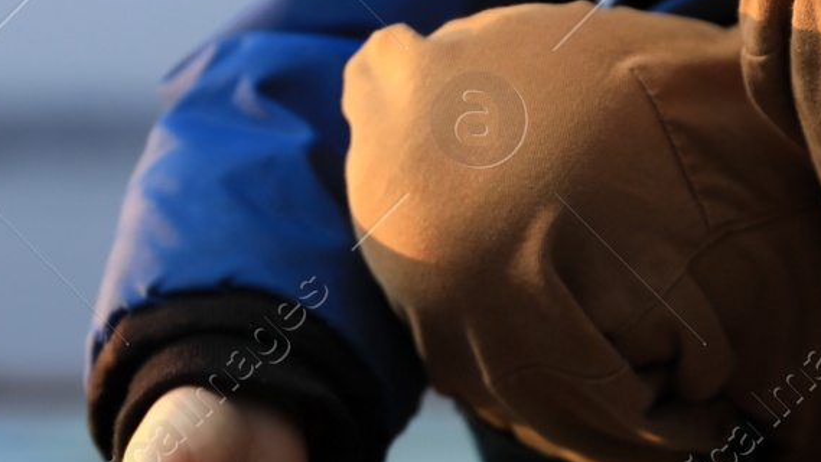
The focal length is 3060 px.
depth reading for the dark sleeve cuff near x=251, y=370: 95.8 cm.
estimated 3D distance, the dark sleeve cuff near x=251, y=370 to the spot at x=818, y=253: 18.9 cm.
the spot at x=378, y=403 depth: 99.0 cm.
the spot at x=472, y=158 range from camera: 95.5 cm.
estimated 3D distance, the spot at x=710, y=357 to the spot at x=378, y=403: 10.7 cm.
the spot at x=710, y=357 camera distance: 98.2 cm.
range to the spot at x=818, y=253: 98.5 cm.
